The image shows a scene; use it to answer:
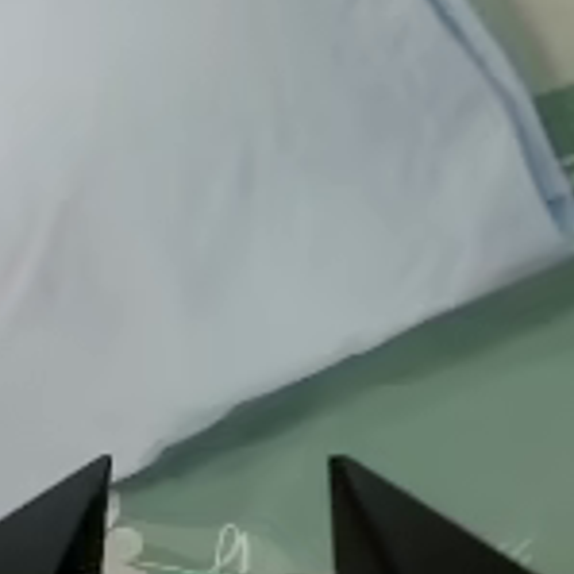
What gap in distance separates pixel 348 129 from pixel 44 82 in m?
0.134

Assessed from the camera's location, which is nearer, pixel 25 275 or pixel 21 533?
pixel 21 533

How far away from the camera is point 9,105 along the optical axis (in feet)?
1.091

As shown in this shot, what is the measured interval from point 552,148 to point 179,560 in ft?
0.737

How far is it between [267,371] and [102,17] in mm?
127

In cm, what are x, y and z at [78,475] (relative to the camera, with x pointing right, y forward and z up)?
(-4.2, 17.5, -3.8)

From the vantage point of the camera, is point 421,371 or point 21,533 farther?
point 421,371

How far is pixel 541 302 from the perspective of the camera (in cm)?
21.7

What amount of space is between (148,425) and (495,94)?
0.619ft

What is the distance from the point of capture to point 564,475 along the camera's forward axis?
227mm

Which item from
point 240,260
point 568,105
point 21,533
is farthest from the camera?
point 240,260

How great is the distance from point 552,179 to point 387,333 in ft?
0.214

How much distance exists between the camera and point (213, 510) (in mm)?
324

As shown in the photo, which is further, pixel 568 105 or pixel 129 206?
pixel 129 206

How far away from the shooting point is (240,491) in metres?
0.310

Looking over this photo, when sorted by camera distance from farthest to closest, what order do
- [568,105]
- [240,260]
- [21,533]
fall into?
[240,260], [568,105], [21,533]

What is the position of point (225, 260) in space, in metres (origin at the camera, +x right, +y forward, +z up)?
(-0.020, 0.282, 0.009)

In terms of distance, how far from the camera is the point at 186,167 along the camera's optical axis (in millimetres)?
282

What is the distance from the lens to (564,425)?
223 millimetres

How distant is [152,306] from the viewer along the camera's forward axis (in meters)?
0.313

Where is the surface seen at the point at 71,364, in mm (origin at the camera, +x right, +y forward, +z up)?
(-88, 355, -32)

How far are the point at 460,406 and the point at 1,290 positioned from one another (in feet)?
0.707

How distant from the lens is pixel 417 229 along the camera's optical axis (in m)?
0.233
